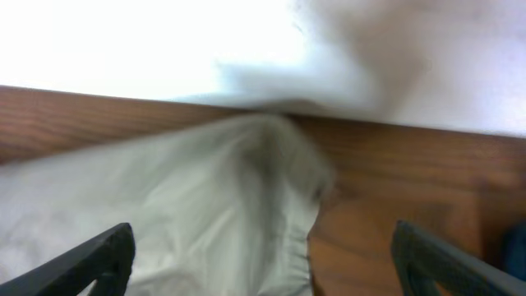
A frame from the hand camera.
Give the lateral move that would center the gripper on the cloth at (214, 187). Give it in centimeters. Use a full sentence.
I need to move sideways to line up with the cloth at (214, 187), and the move is 4.0 cm to the left.

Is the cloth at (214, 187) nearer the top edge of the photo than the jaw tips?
Yes.

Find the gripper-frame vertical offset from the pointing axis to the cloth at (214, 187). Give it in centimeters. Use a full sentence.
In the gripper's own frame, the vertical correction needed to align with the cloth at (214, 187) is 5.7 cm down.

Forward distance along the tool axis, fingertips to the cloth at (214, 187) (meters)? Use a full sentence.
The fingertips would draw even with the cloth at (214, 187) after a forward move of 0.124 m.

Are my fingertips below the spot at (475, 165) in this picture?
Yes.

